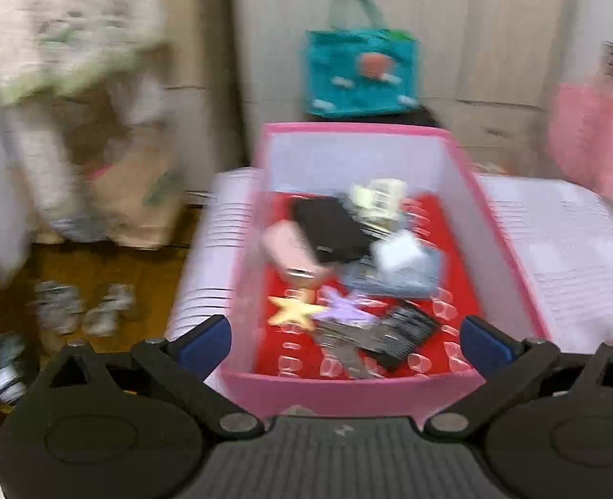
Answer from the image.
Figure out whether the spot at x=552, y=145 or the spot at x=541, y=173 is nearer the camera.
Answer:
The spot at x=552, y=145
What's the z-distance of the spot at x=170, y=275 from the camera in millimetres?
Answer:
About 1259 mm
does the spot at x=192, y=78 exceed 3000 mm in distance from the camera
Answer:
No
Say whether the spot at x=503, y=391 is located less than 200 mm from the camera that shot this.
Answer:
Yes
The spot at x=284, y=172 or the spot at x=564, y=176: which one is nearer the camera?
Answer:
The spot at x=284, y=172
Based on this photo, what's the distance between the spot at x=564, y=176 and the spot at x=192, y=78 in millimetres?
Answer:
About 1279 mm
